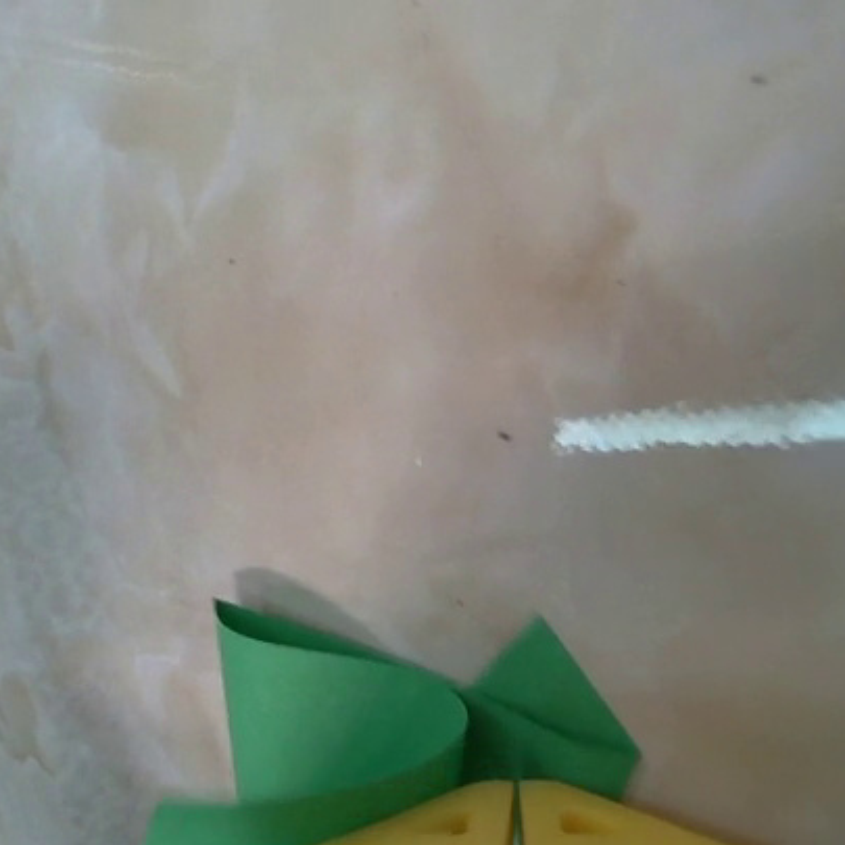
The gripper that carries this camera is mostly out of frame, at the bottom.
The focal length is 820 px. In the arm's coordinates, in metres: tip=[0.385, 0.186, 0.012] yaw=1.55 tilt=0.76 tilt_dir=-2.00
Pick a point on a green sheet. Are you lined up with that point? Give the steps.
Green sheet: pixel (349, 735)
Where the gripper would land, going straight down: (540, 806)
Offset right in the picture ≈ -0.032 m
Offset up in the picture ≈ -0.001 m
Picture right, in the arm's axes = (cos(yaw), sin(yaw)) = (cos(1.55), sin(1.55)) = (0.021, 1.000)
Picture up, in the arm's axes = (-sin(yaw), cos(yaw)) = (-1.000, 0.021)
Move = offset right · picture right + offset up · picture up = -0.032 · (0.021, 1.000) + (-0.001) · (-1.000, 0.021) = (0.000, -0.032) m
Goal = tip + move = (0.385, 0.186) + (0.000, -0.032) = (0.385, 0.154) m
Length of the move = √(0.000² + (-0.032)²) = 0.032 m
Lined up (within 0.02 m)? 0.032 ≥ 0.02, so no
